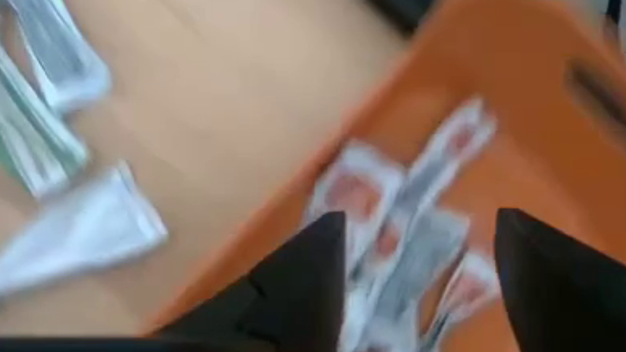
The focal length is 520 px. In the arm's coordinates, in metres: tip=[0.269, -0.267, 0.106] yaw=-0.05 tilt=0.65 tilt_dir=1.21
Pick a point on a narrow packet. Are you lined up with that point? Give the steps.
Narrow packet: pixel (99, 226)
Going straight down, the gripper lands at: (335, 251)
Offset right in the image ≈ -0.087 m
Offset up in the image ≈ 0.007 m
Image right, in the arm's axes = (cos(yaw), sin(yaw)) = (cos(-0.05), sin(-0.05)) = (0.999, -0.050)
Image up, in the arm's axes = (-sin(yaw), cos(yaw)) = (0.050, 0.999)
Move = offset right × image right + offset up × image up = -0.087 × (0.999, -0.050) + 0.007 × (0.050, 0.999) = (-0.087, 0.011) m
Target = tip + move = (0.269, -0.267) + (-0.087, 0.011) = (0.182, -0.256) m
Length of the move = √((-0.087)² + 0.011²) = 0.088 m
Lined up (within 0.02 m)? 0.088 ≥ 0.02, so no
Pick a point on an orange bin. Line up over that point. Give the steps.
Orange bin: pixel (594, 160)
Going straight down, the gripper lands at: (335, 251)
Offset right in the image ≈ 0.097 m
Offset up in the image ≈ 0.035 m
Image right, in the arm's axes = (cos(yaw), sin(yaw)) = (cos(-0.05), sin(-0.05)) = (0.999, -0.050)
Image up, in the arm's axes = (-sin(yaw), cos(yaw)) = (0.050, 0.999)
Move = offset right × image right + offset up × image up = 0.097 × (0.999, -0.050) + 0.035 × (0.050, 0.999) = (0.099, 0.030) m
Target = tip + move = (0.269, -0.267) + (0.099, 0.030) = (0.368, -0.237) m
Length of the move = √(0.099² + 0.030²) = 0.103 m
Lined up before moving (within 0.02 m)? 0.103 ≥ 0.02, so no
